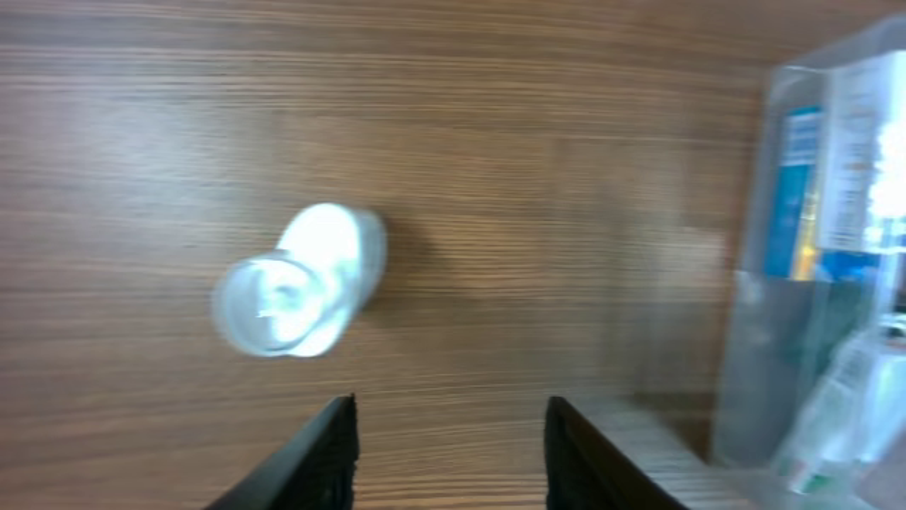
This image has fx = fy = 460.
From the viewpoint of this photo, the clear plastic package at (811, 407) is 32.1 centimetres away.
